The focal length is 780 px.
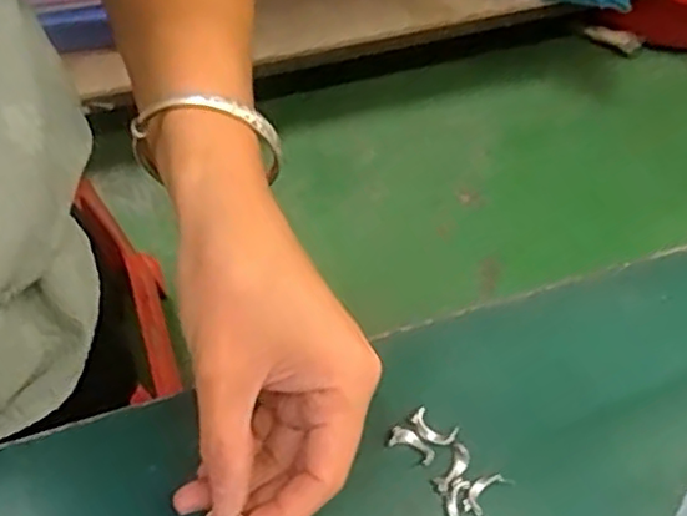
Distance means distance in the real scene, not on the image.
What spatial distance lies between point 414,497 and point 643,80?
1152mm

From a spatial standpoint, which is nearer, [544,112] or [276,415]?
[276,415]

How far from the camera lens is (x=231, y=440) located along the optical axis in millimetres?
260

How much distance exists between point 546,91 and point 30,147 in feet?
3.527

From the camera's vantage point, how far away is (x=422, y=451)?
0.312 metres

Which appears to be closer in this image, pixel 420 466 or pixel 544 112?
pixel 420 466

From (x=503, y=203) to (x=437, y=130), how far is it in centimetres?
15.7

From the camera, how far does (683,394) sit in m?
0.337

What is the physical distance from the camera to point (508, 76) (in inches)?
51.22

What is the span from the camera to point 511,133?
1.279 meters

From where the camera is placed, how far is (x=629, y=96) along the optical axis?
4.261 ft

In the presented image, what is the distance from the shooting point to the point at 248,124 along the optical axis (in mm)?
300

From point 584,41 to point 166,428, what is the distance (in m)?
1.168

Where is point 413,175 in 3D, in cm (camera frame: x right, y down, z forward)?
(10.7, -12.6, 124.1)

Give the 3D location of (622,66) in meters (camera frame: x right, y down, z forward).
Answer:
(0.447, -0.303, 1.306)

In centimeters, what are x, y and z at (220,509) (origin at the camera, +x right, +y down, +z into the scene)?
(-4.3, 8.8, 26.7)

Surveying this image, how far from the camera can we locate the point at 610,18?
1262mm

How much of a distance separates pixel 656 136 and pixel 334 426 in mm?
1166

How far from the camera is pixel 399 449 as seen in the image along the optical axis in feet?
1.026

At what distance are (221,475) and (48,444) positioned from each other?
0.276ft
